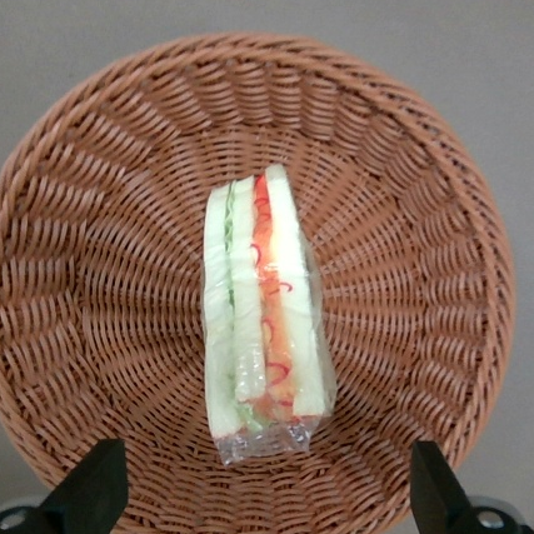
Which side would I find the round reddish-brown wicker basket @ [86, 274] on relative to my fingers, left or right? Reply in plain English. From what I can see, left.
From the fingertips, how far forward (along the gripper axis) is the round reddish-brown wicker basket @ [86, 274]? Reply in plain English. 5.6 inches more.
